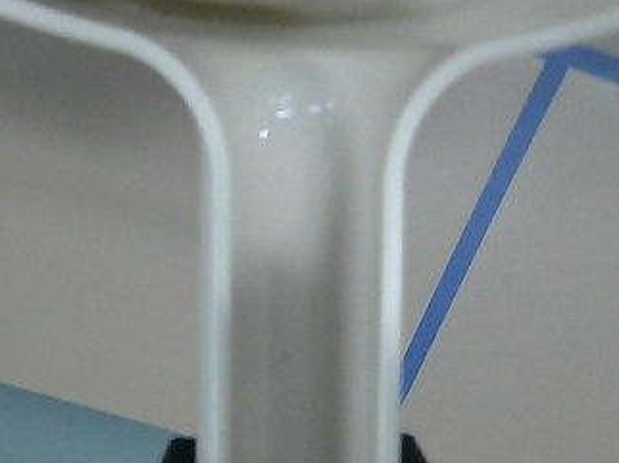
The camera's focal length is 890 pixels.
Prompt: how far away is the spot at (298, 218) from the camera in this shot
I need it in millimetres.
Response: 140 millimeters

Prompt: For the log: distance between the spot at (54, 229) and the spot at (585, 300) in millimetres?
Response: 243 millimeters

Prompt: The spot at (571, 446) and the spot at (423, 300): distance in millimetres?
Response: 108 millimeters

